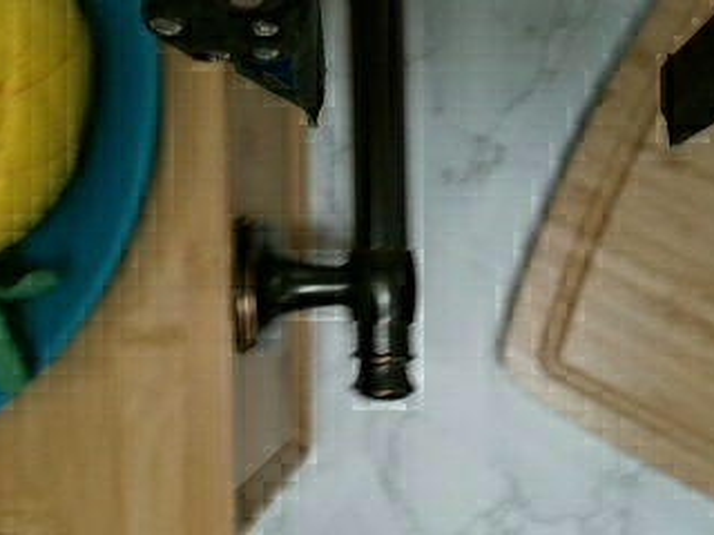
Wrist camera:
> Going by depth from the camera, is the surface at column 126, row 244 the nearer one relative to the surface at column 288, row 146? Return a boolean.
true
